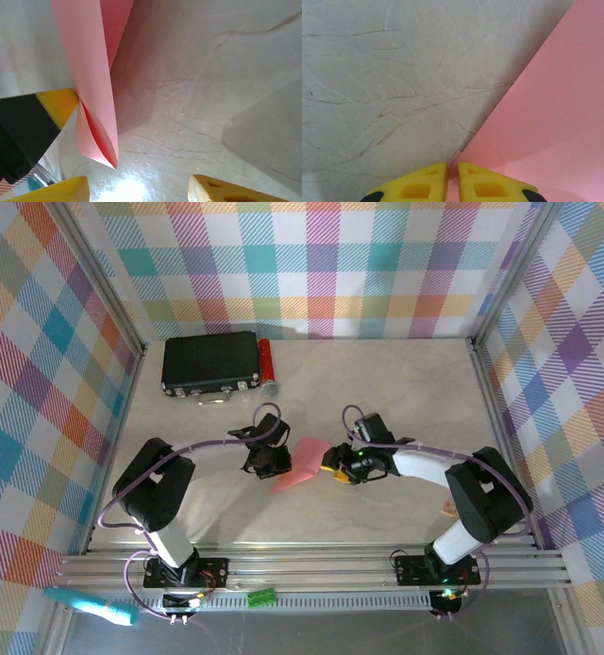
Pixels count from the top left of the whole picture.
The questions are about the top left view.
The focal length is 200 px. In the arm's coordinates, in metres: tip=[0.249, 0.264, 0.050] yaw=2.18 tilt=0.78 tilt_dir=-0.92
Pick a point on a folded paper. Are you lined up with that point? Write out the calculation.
Folded paper: pixel (94, 63)
Spot straight below the gripper: (187, 146)
Error right in the image ≈ -0.076 m
Error up in the image ≈ 0.037 m
Image right, in the arm's axes = (cos(yaw), sin(yaw)) = (cos(2.18), sin(2.18)) = (-0.572, 0.820)
Image up, in the arm's axes = (-sin(yaw), cos(yaw)) = (-0.820, -0.572)
Move = error right × image right + error up × image up = -0.076 × (-0.572, 0.820) + 0.037 × (-0.820, -0.572) = (0.013, -0.083) m
Target = tip + move = (0.249, 0.264) + (0.013, -0.083) = (0.262, 0.181) m
Distance to move = √(0.013² + (-0.083)²) = 0.084 m
Lined up (within 0.02 m)? 0.084 ≥ 0.02, so no
